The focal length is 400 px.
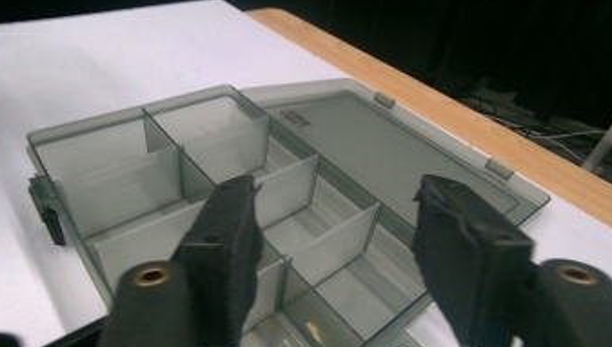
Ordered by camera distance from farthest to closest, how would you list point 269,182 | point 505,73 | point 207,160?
point 505,73 > point 207,160 > point 269,182

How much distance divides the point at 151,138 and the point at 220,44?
220 millimetres

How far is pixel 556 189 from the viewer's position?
34.0 centimetres

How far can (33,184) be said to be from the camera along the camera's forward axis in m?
0.194

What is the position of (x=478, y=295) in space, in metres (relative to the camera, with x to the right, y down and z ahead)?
(0.031, 0.022, 0.070)

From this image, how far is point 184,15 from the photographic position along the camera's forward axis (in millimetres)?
487

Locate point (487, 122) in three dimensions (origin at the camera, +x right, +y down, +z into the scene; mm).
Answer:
(190, -53, 415)

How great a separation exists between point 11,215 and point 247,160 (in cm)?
14.0

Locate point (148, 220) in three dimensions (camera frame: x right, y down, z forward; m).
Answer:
(-0.093, 0.028, 0.230)

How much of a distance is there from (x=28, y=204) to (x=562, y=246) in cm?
33.5

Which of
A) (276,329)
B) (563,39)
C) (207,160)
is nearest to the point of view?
(276,329)

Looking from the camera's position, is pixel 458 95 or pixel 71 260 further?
pixel 458 95

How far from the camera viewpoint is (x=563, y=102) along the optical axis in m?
1.801

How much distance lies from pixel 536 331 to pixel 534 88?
6.866 feet

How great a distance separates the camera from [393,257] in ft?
0.760

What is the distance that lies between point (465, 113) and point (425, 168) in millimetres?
160

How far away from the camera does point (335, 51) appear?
512 mm

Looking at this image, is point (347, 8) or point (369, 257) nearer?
point (369, 257)

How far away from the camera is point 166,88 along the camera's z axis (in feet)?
1.150

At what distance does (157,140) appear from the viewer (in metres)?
0.245

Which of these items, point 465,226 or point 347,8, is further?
point 347,8

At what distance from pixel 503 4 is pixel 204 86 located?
5.270ft

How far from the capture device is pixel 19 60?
0.354m
